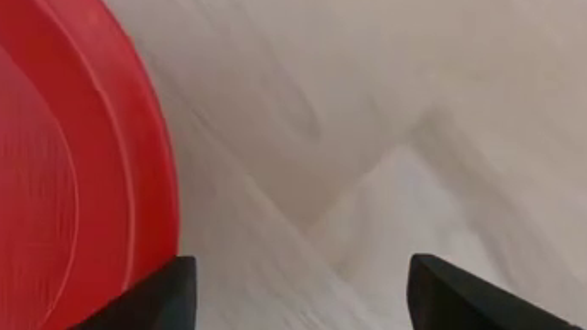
Prompt: Which object, the spot at (384, 70) or the spot at (79, 38), has more distance to the camera?
Response: The spot at (384, 70).

Prompt: Depth to the spot at (28, 212), please. Roughly is fine. Don't use digits.
Response: Twelve centimetres.

Prompt: From where this photo was taken, how far away is the spot at (122, 176)? Roughly is fine. Don't use digits.
Response: Twelve centimetres.

Prompt: If you stretched a string from the spot at (384, 70) straight to the spot at (122, 176), how long would it be? Roughly is fine. Don't use digits.
Response: Seven centimetres.

Prompt: Is the spot at (248, 301) out past 10 centimetres from the camera? (yes/no)
Response: Yes.

Prompt: Let me know the depth of the spot at (140, 41). Roughly is fine. Don't use digits.
Response: Twelve centimetres.

Prompt: More than 6.4 centimetres between the camera and the spot at (123, 235)? (yes/no)
Response: Yes.

